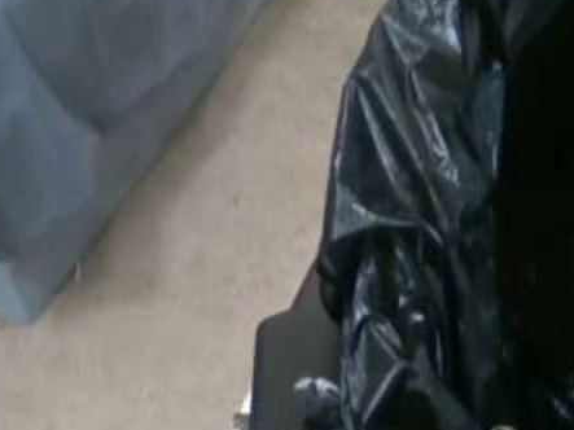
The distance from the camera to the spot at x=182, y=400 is 24 inches.
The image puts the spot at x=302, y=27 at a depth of 43 inches.
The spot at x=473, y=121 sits 5 inches from the camera.
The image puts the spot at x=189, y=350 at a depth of 26 inches.
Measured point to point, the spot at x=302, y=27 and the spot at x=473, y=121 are 40 inches apart.
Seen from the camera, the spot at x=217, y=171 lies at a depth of 34 inches.
